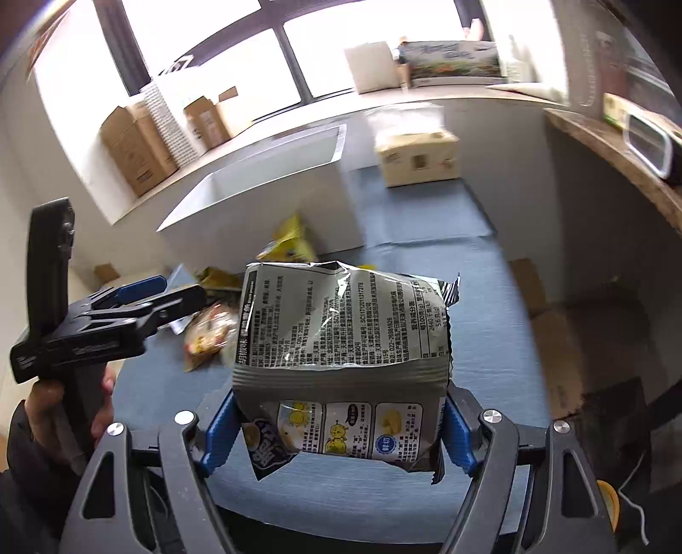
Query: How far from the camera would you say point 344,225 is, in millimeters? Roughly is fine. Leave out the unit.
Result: 312
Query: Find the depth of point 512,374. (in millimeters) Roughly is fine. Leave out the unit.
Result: 174
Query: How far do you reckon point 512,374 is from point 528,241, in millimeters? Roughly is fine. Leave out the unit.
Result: 605
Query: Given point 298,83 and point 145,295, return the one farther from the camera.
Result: point 298,83
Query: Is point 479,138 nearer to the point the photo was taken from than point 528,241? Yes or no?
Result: Yes
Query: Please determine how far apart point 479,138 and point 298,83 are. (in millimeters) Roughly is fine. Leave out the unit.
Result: 776
